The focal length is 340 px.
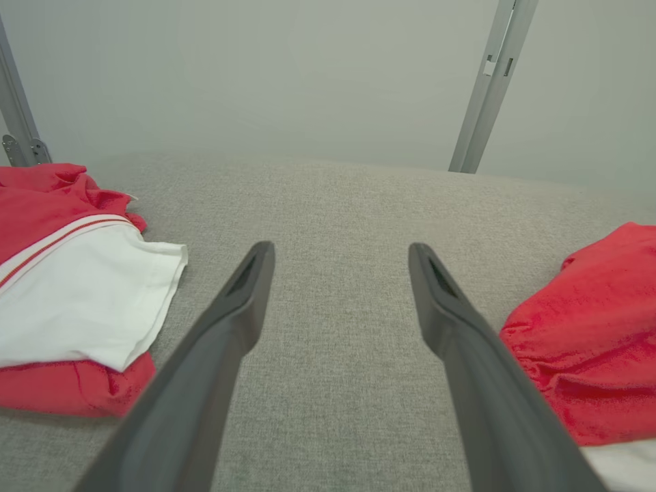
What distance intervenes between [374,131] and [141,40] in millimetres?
511

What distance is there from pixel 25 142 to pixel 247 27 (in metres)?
0.594

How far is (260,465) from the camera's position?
0.164m

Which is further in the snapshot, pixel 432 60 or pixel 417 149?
pixel 417 149

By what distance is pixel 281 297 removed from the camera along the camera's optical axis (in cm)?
24.0

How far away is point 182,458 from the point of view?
0.056 m

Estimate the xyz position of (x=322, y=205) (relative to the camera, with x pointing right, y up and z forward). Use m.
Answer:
(-0.005, 0.043, 0.344)

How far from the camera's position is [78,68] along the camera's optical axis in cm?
66.0

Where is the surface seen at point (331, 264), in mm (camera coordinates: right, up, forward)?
(3, -15, 270)

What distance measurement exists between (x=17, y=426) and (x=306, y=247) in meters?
0.208

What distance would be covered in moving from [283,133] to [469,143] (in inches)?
16.84

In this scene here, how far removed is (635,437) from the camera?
0.549 feet

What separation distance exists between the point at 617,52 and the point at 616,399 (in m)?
0.800

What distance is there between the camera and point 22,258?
21.0 centimetres

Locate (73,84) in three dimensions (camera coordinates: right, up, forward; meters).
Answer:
(-0.546, 0.347, 0.679)

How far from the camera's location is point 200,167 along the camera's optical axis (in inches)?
16.07

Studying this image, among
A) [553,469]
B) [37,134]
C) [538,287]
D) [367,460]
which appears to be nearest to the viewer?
[553,469]

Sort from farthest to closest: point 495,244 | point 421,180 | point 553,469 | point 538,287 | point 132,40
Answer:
point 132,40
point 421,180
point 495,244
point 538,287
point 553,469

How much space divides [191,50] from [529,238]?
2.258 feet

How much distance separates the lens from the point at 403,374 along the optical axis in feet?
0.670

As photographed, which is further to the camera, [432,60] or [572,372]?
[432,60]

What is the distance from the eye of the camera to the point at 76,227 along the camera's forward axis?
0.753 feet

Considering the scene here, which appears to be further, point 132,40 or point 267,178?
point 132,40
